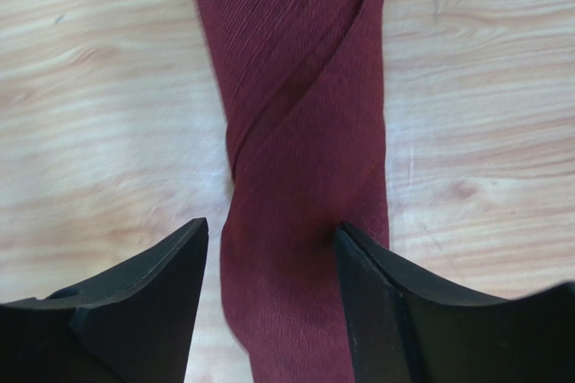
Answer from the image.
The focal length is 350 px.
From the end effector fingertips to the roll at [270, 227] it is 0.6 cm.
